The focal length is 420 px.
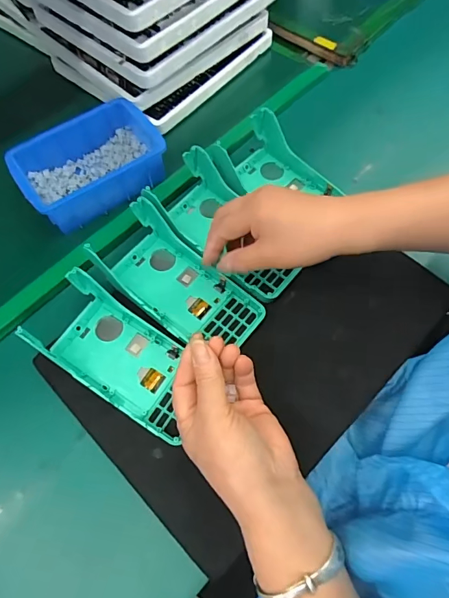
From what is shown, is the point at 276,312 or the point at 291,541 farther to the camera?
the point at 276,312

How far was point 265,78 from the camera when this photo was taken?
564 mm

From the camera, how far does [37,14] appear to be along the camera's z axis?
0.501 meters

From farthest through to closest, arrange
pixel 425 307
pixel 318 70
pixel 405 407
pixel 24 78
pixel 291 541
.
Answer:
pixel 24 78, pixel 318 70, pixel 425 307, pixel 405 407, pixel 291 541

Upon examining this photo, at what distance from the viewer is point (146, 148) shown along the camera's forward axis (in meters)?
0.458

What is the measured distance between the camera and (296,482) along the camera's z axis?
0.279 metres

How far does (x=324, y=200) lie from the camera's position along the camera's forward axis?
331mm

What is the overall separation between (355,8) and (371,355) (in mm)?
512

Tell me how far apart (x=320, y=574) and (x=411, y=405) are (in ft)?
0.446

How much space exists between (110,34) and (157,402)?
1.211 ft

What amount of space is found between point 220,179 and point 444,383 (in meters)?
0.291

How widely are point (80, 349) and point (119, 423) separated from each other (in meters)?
0.080

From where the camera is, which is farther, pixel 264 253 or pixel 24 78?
pixel 24 78

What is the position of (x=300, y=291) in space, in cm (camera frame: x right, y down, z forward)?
(7.6, -0.8, 41.6)

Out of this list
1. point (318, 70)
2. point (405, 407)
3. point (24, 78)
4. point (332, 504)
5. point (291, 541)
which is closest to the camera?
point (291, 541)

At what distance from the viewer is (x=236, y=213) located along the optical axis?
34.1cm

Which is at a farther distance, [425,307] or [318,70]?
[318,70]

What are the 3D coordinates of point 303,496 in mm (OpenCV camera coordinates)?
(52, 129, 275)

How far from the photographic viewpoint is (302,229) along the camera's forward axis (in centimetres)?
32.6

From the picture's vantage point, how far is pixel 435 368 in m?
0.304

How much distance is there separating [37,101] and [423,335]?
0.604m

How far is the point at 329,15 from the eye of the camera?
0.582m

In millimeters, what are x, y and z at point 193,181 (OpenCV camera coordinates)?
(-36, -132, 466)
